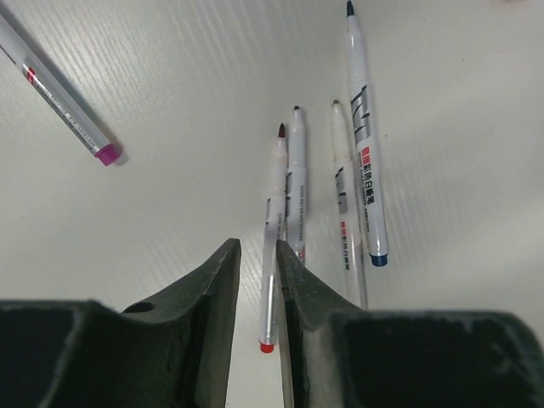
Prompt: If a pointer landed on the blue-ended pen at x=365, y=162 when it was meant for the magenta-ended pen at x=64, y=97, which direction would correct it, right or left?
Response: left

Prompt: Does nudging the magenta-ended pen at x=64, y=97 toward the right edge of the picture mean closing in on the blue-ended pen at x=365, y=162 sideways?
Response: yes

